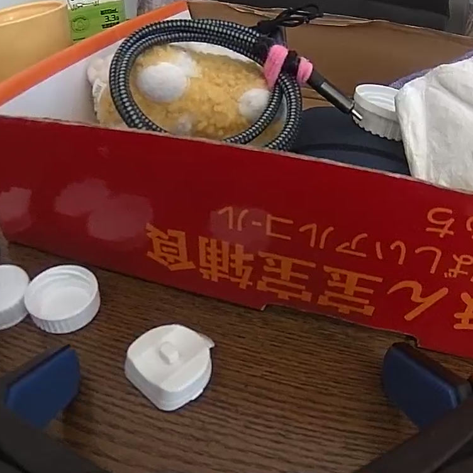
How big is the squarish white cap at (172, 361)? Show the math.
Actual size ≈ 2.8 cm
Endpoints: (142, 394), (199, 333)
Apparent size = √((199 − 142)² + (394 − 333)²) = 83 px
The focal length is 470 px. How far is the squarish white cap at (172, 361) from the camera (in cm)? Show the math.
Depth = focal length × actual size ÷ apparent size = 470 × 2.8 ÷ 83 = 15.9 cm
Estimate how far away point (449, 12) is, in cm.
40.1
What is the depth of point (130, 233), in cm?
17.2
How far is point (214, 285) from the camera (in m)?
0.17
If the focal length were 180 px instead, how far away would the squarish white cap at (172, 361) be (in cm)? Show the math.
Depth = focal length × actual size ÷ apparent size = 180 × 2.8 ÷ 83 = 6.1 cm
